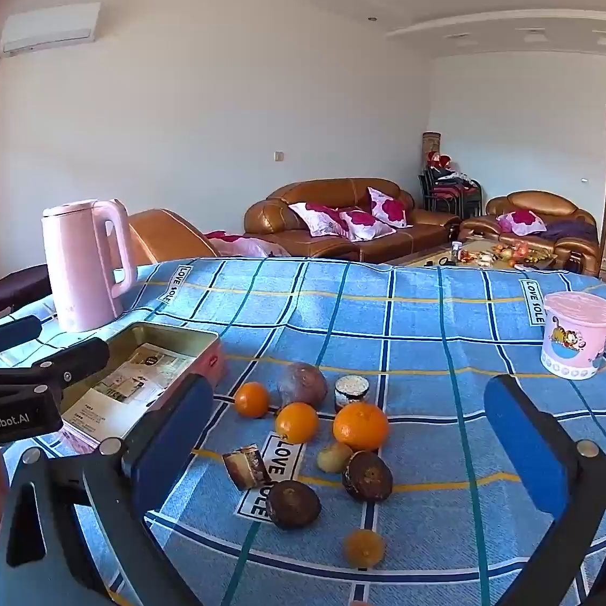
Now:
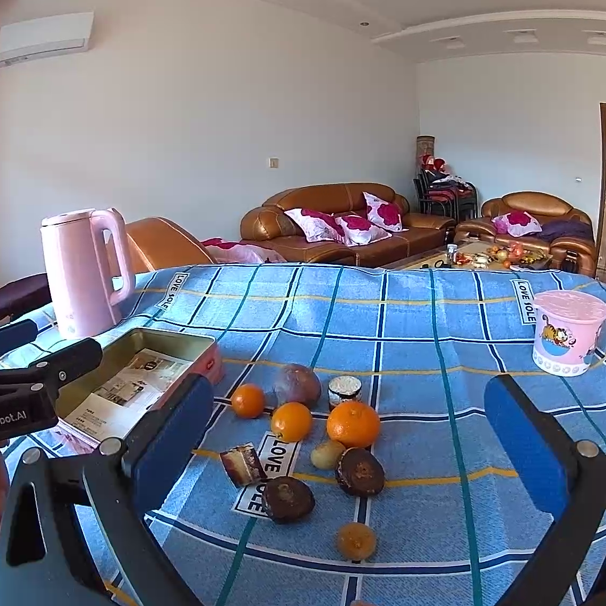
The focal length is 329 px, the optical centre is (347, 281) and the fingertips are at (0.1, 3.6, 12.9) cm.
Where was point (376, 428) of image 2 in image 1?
[384, 430]
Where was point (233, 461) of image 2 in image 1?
[236, 463]
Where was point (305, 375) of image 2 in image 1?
[311, 375]
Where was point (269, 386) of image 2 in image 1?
[274, 384]
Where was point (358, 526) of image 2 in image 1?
[365, 533]
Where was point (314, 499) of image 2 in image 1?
[321, 504]
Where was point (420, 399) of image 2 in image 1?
[429, 401]
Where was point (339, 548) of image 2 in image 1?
[346, 555]
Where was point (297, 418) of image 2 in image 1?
[303, 419]
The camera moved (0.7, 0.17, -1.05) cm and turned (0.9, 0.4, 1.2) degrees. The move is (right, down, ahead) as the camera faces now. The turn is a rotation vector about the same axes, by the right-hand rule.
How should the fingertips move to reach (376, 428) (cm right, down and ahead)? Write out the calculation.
In image 1: (384, 430)
Lens distortion: too large to triangulate
Depth by eye ≈ 25.9 cm
Right of the camera ≈ 2.4 cm
Down from the camera ≈ 12.5 cm
From the fingertips = (right, down, depth) - fingertips = (2.4, 12.5, 25.9) - (0.1, 3.6, 12.9) = (2.3, 8.9, 13.0) cm
Between the fingers? no
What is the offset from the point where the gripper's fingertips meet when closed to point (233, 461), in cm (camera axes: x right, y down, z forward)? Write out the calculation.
In image 1: (236, 463)
Lens distortion: large, but it has little effect on this depth
Without the rotation = (236, 463) rotated by (-0.9, -0.4, -1.2) degrees = (236, 473)
Parallax in y = 473 - 461 = 12 px
Pixels from centre = 473 - 281 = 192 px
Depth = (focal length · move down - pixels from centre · move ahead) / parallax = (329 · 0.17 - 192 · (-1.05)) / 12 = (55.93 - (-201.6)) / 12 = 257.53 / 12 = 21.5 cm
Right of the camera ≈ -8.8 cm
Down from the camera ≈ 13.9 cm
From the fingertips = (right, down, depth) - fingertips = (-8.8, 13.9, 21.5) - (0.1, 3.6, 12.9) = (-8.9, 10.3, 8.6) cm
Between the fingers? no
